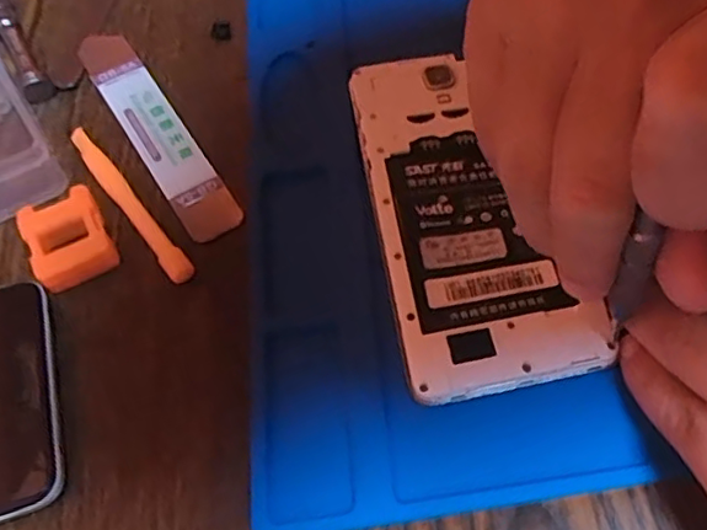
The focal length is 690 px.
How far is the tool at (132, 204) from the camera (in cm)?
25.6
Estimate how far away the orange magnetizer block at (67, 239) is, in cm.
24.2
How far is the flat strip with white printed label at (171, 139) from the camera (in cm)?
27.4
